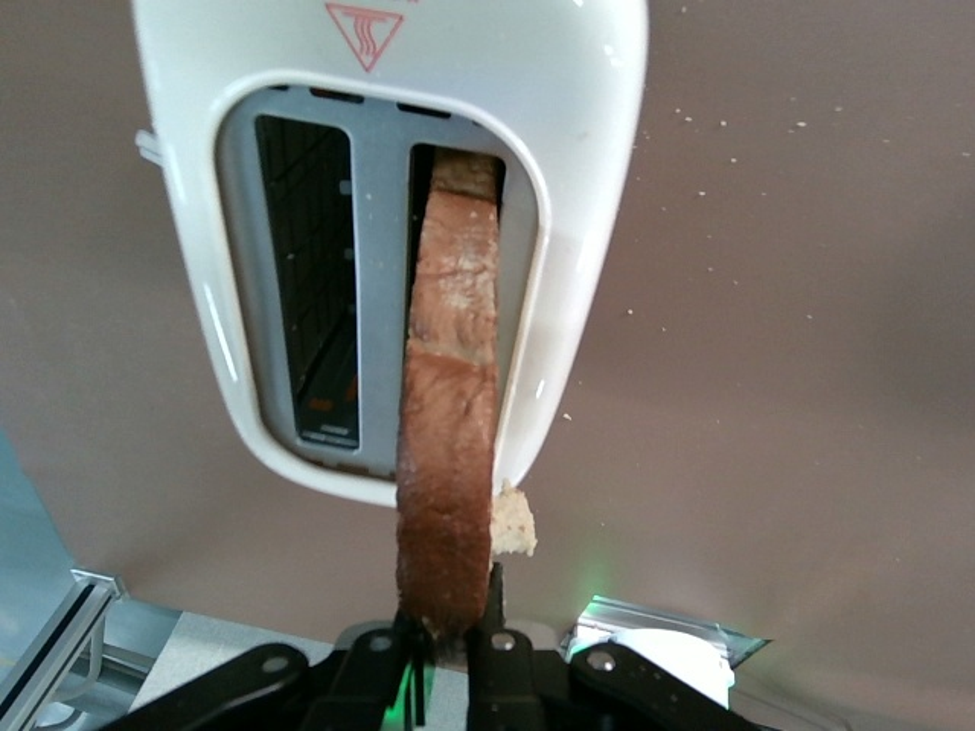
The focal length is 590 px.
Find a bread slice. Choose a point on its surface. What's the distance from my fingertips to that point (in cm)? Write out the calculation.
Where the fingertips would meet: pixel (455, 595), depth ≈ 16.4 cm
Bread slice: pixel (453, 459), depth ≈ 10.5 cm
Ahead = object depth - fingertip depth = 10.5 - 16.4 = -5.9 cm
Right of the fingertips ≈ 0.3 cm
Down from the fingertips ≈ -4.7 cm
Straight-line distance = √(ahead² + right² + down²) = √((-5.9)² + 0.3² + (-4.7)²) = 7.5 cm
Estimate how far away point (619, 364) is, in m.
0.392
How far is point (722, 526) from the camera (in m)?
0.494
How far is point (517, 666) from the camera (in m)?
0.108
